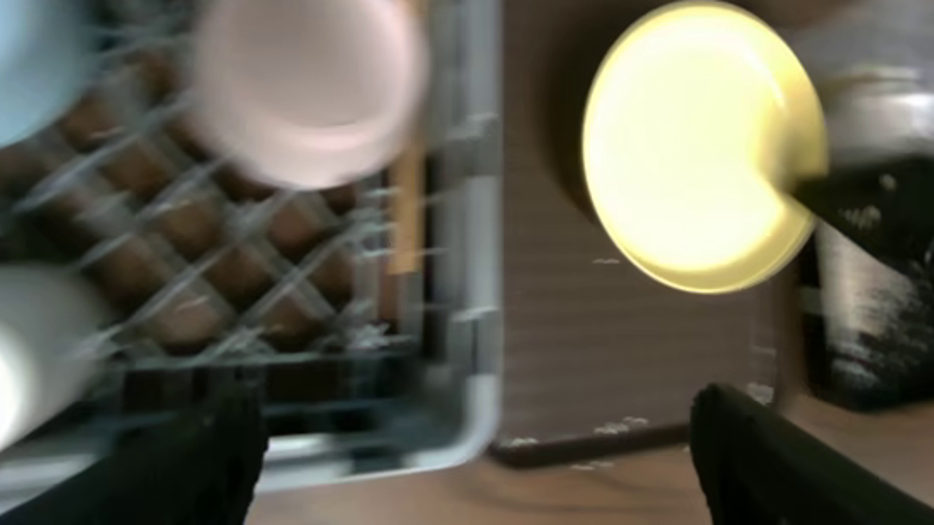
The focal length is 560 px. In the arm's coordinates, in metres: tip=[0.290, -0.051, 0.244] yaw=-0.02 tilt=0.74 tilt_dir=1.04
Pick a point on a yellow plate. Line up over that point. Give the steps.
Yellow plate: at (704, 128)
Where the gripper would land: (290, 342)
Offset right in the picture ≈ 0.286 m
Offset up in the picture ≈ 0.157 m
Picture right, in the arm's axes = (cos(yaw), sin(yaw)) = (cos(-0.02), sin(-0.02)) = (1.000, -0.020)
Picture up, in the arm's axes = (-sin(yaw), cos(yaw)) = (0.020, 1.000)
Move = offset right × picture right + offset up × picture up = 0.286 × (1.000, -0.020) + 0.157 × (0.020, 1.000) = (0.289, 0.151) m
Goal = tip + move = (0.290, -0.051) + (0.289, 0.151) = (0.579, 0.100) m
Length of the move = √(0.289² + 0.151²) = 0.326 m
Lined up already (within 0.02 m)? 0.326 ≥ 0.02, so no
